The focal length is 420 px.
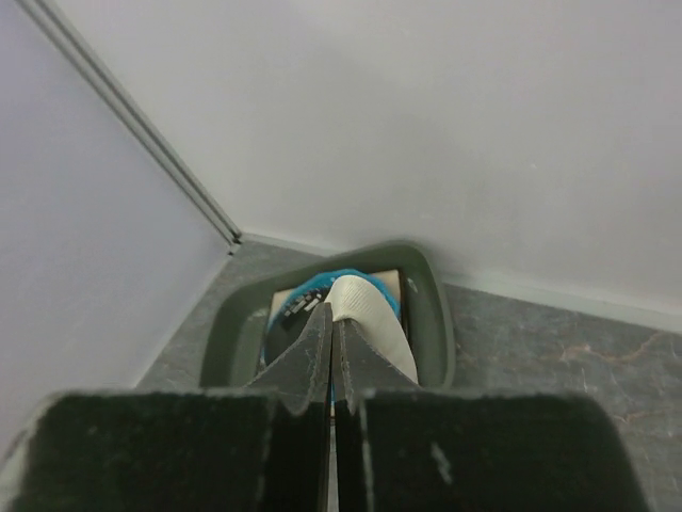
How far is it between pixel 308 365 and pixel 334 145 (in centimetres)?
45.7

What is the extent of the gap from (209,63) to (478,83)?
1.082ft

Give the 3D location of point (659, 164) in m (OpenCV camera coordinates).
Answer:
(0.265, -0.076, 0.341)

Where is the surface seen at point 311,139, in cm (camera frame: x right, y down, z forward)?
(-3.5, -15.0, 53.0)

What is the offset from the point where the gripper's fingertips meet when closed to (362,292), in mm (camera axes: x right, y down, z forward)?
(11, -7, 7)

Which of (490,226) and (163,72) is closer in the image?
(490,226)

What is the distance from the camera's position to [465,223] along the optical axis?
0.515 meters

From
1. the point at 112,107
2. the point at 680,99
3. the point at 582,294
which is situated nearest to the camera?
the point at 680,99

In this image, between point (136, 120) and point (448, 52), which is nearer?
point (448, 52)

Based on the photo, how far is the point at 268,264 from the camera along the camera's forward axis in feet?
2.542

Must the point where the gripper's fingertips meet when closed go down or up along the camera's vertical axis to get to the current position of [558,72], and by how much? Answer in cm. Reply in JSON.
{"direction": "up", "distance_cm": 16.5}

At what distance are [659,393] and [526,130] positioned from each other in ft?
0.982

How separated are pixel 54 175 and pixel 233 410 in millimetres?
726

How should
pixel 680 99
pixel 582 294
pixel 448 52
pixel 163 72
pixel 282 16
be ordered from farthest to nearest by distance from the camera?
pixel 163 72, pixel 582 294, pixel 282 16, pixel 448 52, pixel 680 99

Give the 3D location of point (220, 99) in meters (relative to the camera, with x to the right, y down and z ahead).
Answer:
(-0.160, -0.211, 0.557)

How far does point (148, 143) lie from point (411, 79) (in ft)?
1.655

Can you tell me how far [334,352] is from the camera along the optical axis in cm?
10.3

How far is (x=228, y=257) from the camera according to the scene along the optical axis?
84.8 cm

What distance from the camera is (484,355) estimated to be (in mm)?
511

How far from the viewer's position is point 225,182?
0.739 meters

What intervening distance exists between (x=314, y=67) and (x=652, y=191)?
1.118 ft

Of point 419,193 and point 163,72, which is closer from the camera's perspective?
point 419,193

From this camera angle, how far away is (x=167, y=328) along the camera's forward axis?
0.768 meters

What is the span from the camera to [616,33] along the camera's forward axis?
284 millimetres

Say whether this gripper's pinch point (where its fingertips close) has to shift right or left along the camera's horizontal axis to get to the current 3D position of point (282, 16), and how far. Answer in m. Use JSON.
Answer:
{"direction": "left", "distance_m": 0.053}

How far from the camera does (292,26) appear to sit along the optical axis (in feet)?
1.334

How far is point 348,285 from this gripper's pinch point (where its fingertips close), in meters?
0.014
